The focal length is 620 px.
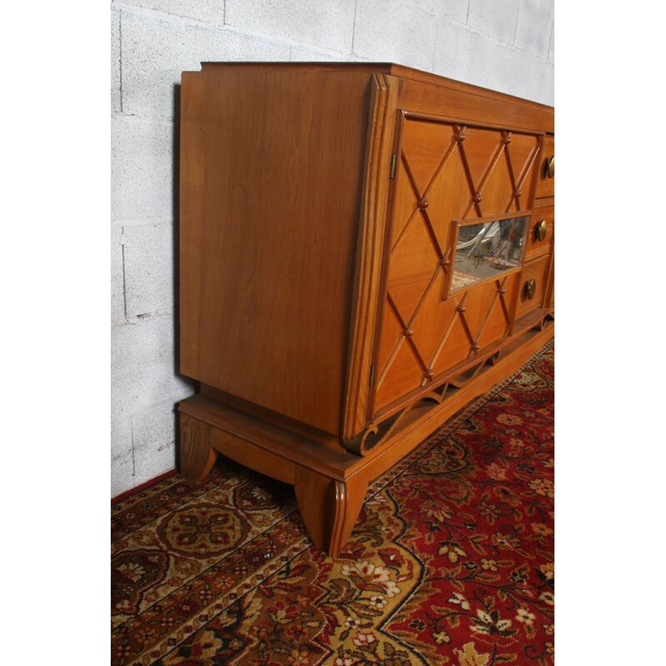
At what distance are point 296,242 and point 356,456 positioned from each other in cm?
48

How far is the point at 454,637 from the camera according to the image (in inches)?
44.6

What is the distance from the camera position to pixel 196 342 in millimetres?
1484

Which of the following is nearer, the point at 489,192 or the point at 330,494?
the point at 330,494

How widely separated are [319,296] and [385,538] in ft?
1.92

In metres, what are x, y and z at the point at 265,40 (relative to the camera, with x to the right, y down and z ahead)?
(-0.18, -0.76, 1.60)

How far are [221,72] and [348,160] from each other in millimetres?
366

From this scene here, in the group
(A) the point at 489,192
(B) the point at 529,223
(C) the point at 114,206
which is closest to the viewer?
(C) the point at 114,206

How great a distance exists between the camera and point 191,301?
4.81 ft

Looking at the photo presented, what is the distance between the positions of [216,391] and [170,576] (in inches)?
18.3

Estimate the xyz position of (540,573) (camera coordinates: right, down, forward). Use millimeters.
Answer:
(447, 517, 1331)

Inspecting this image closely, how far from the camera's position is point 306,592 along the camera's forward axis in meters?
1.22

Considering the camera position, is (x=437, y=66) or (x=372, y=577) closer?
(x=372, y=577)

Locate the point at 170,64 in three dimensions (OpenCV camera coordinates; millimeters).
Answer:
(-362, -598, 1377)

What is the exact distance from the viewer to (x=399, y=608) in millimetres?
1194

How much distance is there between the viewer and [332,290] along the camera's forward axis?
1.22 m

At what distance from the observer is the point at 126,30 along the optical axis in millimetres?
1271

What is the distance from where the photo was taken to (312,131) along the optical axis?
1.17m

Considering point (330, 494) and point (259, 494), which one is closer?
point (330, 494)

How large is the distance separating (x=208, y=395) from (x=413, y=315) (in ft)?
1.88

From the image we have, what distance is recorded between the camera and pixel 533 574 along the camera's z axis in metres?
1.33

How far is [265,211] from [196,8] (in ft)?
1.71

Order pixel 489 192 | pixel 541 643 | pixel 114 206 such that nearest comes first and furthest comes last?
pixel 541 643
pixel 114 206
pixel 489 192
